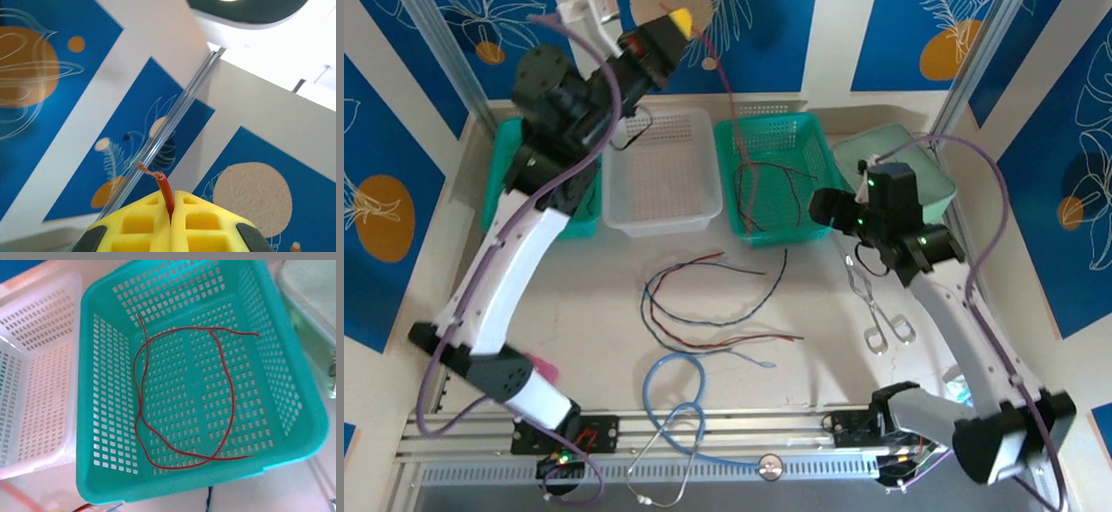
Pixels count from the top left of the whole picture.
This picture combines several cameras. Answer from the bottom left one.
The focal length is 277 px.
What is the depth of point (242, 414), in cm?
36.8
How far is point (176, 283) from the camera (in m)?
0.435
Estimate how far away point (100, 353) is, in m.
0.411
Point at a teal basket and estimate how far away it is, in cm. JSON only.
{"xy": [194, 477], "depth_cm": 25.6}
